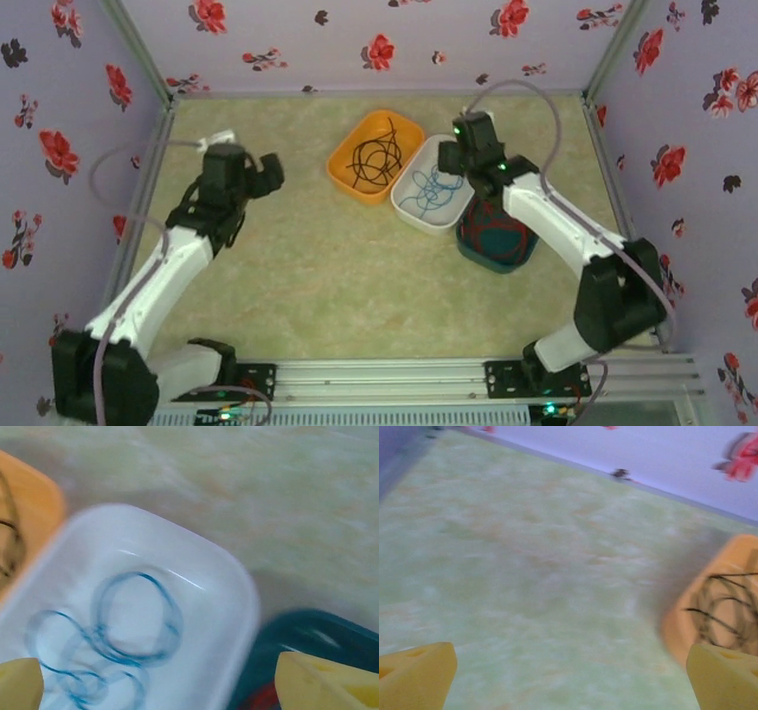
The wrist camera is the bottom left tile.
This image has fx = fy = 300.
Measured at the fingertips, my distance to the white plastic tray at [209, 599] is 0.18 meters.
